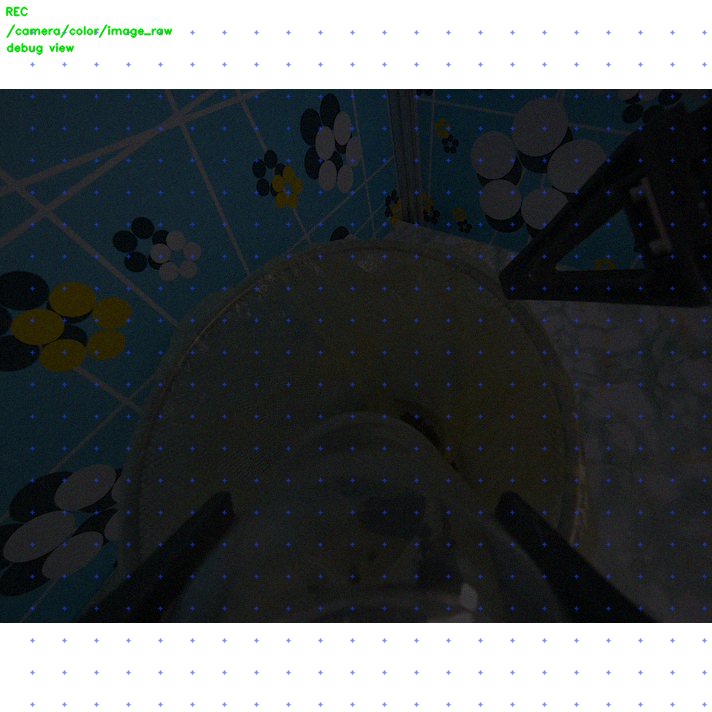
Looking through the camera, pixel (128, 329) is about 13.3 inches away.
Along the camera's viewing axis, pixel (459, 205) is 24.5 inches out.
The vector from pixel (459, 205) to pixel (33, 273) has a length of 26.0 inches.
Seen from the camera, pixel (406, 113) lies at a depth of 20.7 inches.
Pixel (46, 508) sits 13.9 inches from the camera.
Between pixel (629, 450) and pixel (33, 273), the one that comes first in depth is pixel (33, 273).
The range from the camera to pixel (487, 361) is 8.8 inches.
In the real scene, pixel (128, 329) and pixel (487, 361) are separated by 14.7 inches, point to point.
